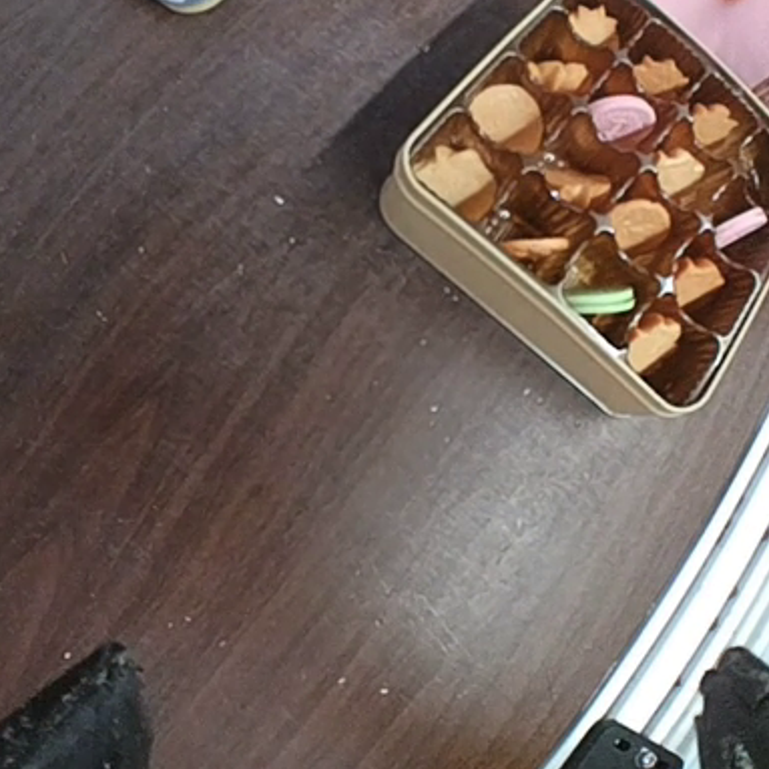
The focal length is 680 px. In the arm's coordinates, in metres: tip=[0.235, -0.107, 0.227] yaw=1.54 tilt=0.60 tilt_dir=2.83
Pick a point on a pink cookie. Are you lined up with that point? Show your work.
Pink cookie: at (621, 115)
Spot straight below the gripper: (333, 525)
Error right in the picture ≈ 0.135 m
Error up in the picture ≈ 0.202 m
Picture right, in the arm's axes = (cos(yaw), sin(yaw)) = (cos(1.54), sin(1.54)) = (0.031, 1.000)
Picture up, in the arm's axes = (-sin(yaw), cos(yaw)) = (-1.000, 0.031)
Move = error right × picture right + error up × picture up = 0.135 × (0.031, 1.000) + 0.202 × (-1.000, 0.031) = (-0.198, 0.141) m
Goal = tip + move = (0.235, -0.107) + (-0.198, 0.141) = (0.037, 0.034) m
Distance to move = √((-0.198)² + 0.141²) = 0.243 m
Lined up (within 0.02 m)? 0.243 ≥ 0.02, so no
